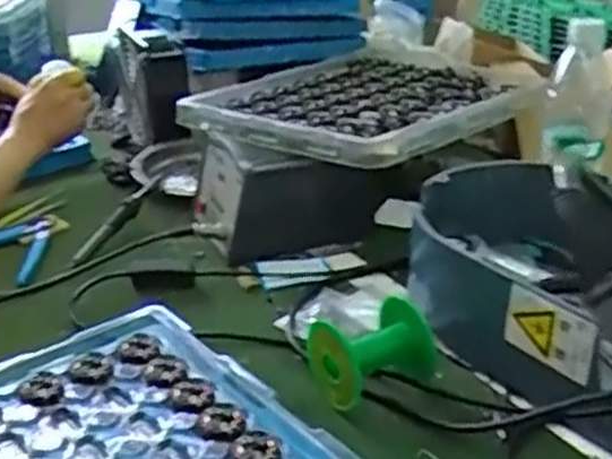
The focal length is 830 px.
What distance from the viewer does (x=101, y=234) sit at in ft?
2.798

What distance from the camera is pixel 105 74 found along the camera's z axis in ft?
4.140

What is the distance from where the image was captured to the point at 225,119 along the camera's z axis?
87.7cm

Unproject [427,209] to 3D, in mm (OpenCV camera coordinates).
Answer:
(109, -18, 750)

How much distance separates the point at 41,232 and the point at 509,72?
24.07 inches

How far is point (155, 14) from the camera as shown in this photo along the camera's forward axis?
118.9 centimetres

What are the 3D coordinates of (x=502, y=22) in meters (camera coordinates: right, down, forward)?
(0.341, -0.359, 1.444)

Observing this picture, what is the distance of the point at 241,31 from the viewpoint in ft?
3.695

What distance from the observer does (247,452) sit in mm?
537

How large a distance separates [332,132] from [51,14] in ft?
3.065

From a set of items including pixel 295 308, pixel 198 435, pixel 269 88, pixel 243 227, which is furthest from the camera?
pixel 269 88

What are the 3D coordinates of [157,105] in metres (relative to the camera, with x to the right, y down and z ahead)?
(-0.188, -0.157, 1.056)

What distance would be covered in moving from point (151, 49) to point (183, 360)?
1.744 ft

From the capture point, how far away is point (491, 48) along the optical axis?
46.21 inches

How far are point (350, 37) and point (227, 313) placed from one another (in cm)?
57.6

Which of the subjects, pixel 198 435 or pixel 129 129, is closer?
pixel 198 435

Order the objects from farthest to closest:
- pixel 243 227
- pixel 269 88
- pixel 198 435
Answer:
pixel 269 88, pixel 243 227, pixel 198 435

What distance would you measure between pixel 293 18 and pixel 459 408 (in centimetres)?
67.0

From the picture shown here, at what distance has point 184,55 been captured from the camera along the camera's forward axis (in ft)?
3.489

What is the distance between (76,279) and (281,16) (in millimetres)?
519

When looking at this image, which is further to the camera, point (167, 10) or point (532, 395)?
point (167, 10)

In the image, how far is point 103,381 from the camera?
0.617 meters
